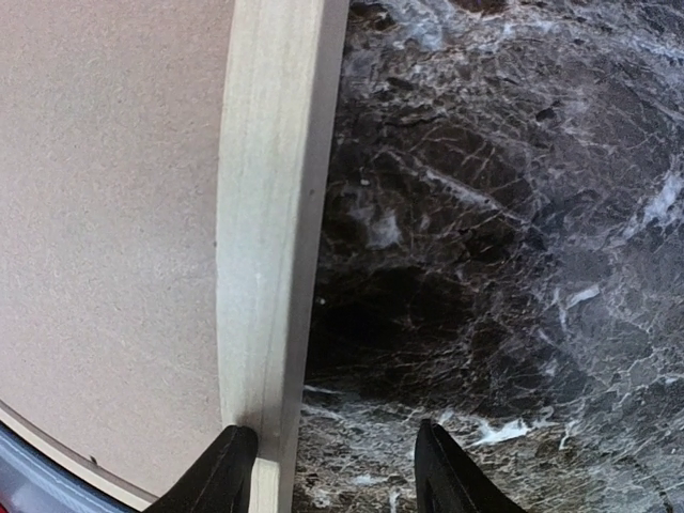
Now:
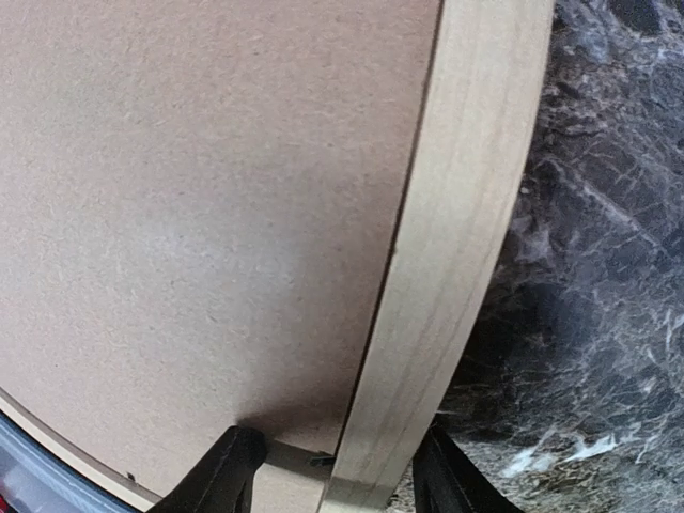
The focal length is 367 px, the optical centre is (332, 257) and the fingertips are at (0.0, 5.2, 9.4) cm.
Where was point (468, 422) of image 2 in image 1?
[359, 402]
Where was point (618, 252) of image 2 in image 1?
[477, 232]
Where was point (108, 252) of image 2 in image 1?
[47, 261]
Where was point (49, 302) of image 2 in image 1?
[14, 306]
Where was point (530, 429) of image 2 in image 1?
[424, 410]
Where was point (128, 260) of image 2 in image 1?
[60, 266]
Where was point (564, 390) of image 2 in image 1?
[449, 372]
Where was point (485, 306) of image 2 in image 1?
[346, 291]
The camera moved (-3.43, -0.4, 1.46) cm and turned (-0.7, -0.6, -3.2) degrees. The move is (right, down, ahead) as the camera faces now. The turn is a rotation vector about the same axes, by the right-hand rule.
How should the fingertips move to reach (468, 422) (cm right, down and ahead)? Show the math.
Match in image 1: (359, 402)
Lens distortion: too large to triangulate
Estimated depth ≈ 9.9 cm
Right of the camera ≈ 4.2 cm
Down from the camera ≈ 5.1 cm
From the fingertips = (right, down, depth) − fingertips = (4.2, 5.1, 9.9) − (0.0, 5.2, 9.4) = (4.2, -0.1, 0.5) cm
Would closing now pinch that exact spot? maybe
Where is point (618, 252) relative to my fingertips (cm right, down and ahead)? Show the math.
Match in image 1: (477, 232)
Lens distortion: too large to triangulate
Estimated depth ≈ 7.4 cm
Right of the camera ≈ 7.3 cm
Down from the camera ≈ -0.1 cm
From the fingertips = (right, down, depth) − fingertips = (7.3, -0.1, 7.4) − (0.0, 5.2, 9.4) = (7.3, -5.3, -2.0) cm
Would closing now pinch that exact spot? no
